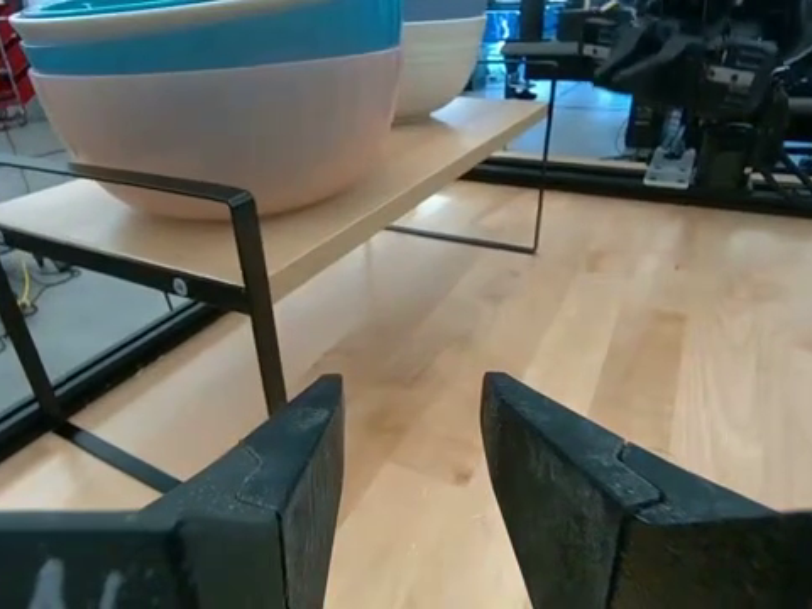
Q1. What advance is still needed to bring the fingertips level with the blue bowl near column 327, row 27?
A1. Approximately 132mm

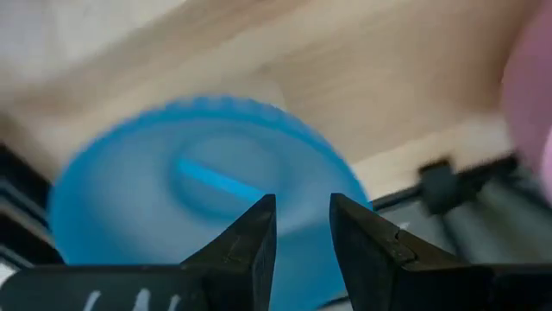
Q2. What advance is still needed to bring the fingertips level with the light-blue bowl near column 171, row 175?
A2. Approximately 86mm

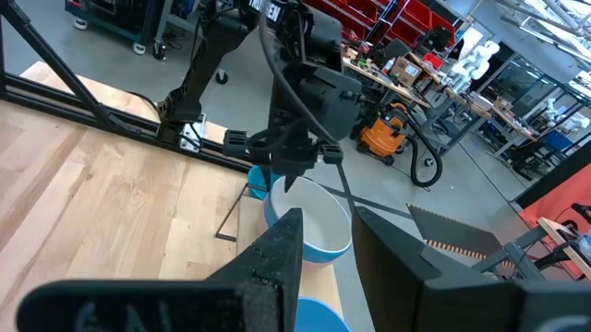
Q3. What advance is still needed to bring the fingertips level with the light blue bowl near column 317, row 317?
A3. Approximately 213mm

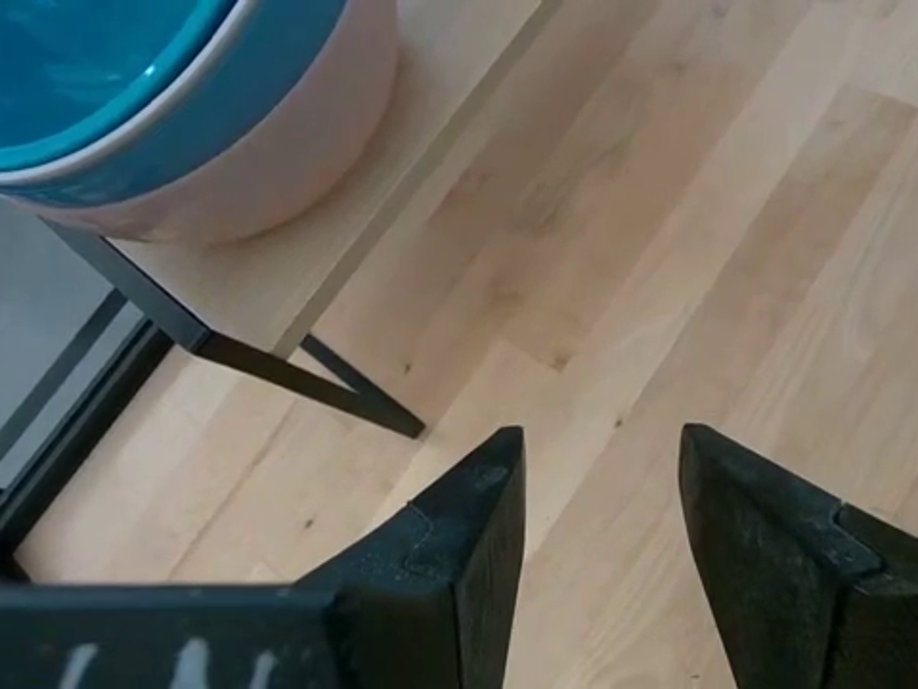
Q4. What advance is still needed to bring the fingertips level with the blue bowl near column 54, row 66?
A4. Approximately 140mm

